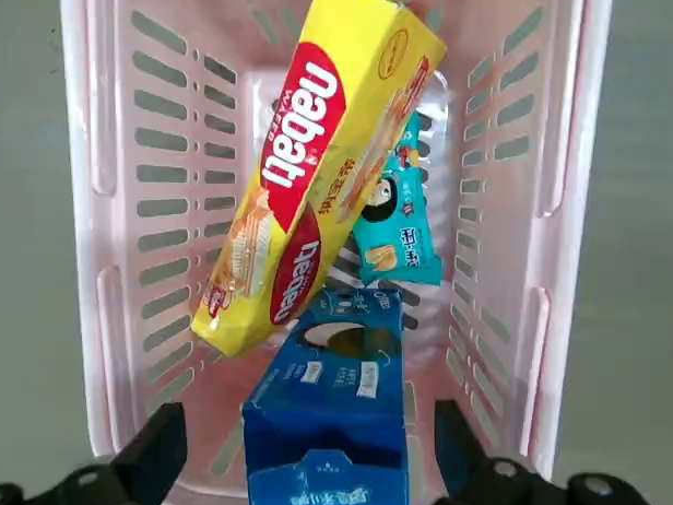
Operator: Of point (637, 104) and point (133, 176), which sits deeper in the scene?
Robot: Point (637, 104) is the more distant one.
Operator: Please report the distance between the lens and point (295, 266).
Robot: I'd say 24.3 centimeters.
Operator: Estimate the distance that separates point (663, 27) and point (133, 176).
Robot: Somewhere around 33.5 centimeters.
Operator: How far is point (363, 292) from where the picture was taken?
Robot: I'd estimate 30.1 centimeters.
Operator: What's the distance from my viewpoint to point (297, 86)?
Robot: Approximately 18.2 centimeters.
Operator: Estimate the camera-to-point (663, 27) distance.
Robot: That's 27.5 centimeters.
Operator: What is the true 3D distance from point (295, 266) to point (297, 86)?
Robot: They're about 10.0 centimeters apart.
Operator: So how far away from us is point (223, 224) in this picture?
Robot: About 28.7 centimeters from the camera.
